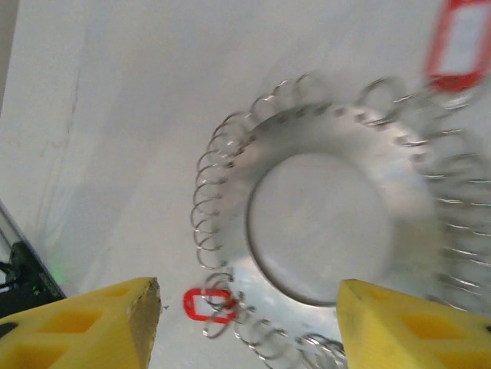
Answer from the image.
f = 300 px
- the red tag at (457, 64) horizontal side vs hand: right
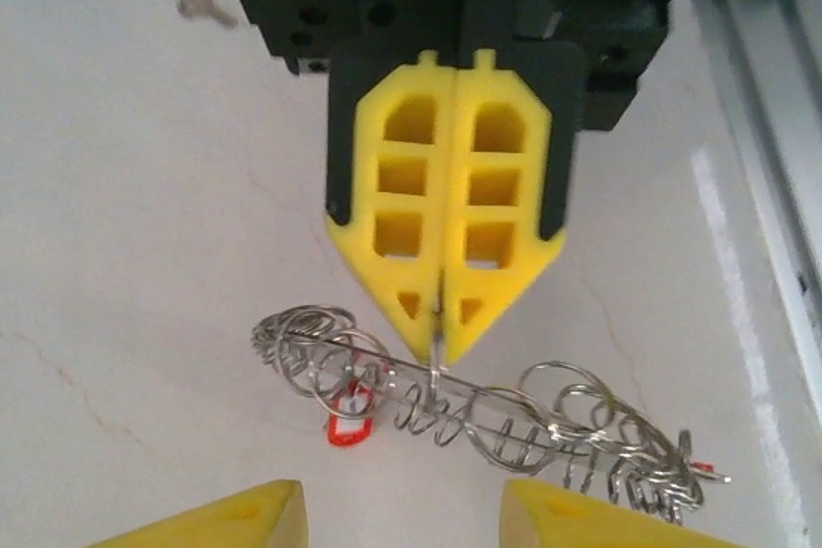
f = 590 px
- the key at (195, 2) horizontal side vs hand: left
